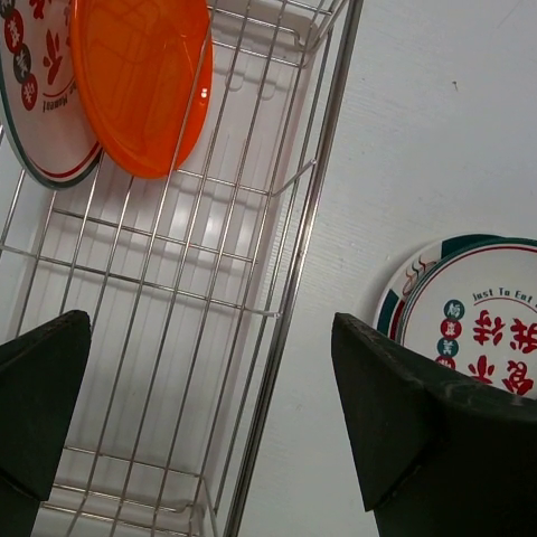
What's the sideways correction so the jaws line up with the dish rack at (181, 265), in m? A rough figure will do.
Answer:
0.03 m to the left.
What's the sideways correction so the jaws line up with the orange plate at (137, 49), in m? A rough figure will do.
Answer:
0.05 m to the left.
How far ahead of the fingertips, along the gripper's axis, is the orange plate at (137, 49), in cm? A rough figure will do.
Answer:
About 21 cm.
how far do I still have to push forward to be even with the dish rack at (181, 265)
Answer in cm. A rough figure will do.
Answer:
About 15 cm.
